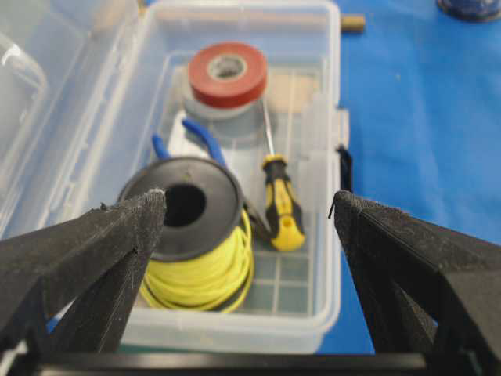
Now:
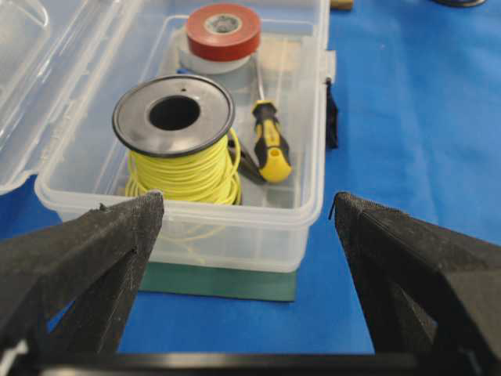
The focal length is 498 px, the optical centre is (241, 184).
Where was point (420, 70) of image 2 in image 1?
[438, 103]
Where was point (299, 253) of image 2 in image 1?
[316, 345]
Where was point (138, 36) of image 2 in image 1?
[139, 86]
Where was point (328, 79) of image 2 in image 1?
[341, 146]
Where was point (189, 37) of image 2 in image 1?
[191, 85]
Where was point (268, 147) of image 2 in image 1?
[280, 216]
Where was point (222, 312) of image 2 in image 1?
out of view
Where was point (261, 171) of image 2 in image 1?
[273, 241]
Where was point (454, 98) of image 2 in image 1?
[474, 136]
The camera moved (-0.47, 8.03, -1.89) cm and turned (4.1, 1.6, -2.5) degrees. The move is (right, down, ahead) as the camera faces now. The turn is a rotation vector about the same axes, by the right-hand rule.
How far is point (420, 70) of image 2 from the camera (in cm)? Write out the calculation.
In image 1: (438, 103)
Lens distortion: small
Corrected for the turn = (438, 103) rotated by (-4.1, -1.6, 2.5) degrees = (423, 148)
Shift in y = 148 - 70 = 78 px
Pixels from centre = 148 - 184 = -36 px
Depth = (focal length × move down - pixels from centre × move ahead) / shift = (498 × 8.03 - (-36) × (-1.89)) / 78 = (3998.94 - 68.04) / 78 = 3930.9 / 78 = 50.4 cm
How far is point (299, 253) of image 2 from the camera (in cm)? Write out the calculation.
In image 1: (316, 345)
Lens distortion: small
Corrected for the turn = (316, 345) rotated by (-4.1, -1.6, 2.5) degrees = (296, 388)
Shift in y = 388 - 253 = 135 px
Pixels from centre = 388 - 184 = 204 px
Depth = (focal length × move down - pixels from centre × move ahead) / shift = (498 × 8.03 - 204 × (-1.89)) / 135 = (3998.94 - (-385.56)) / 135 = 4384.5 / 135 = 32.5 cm
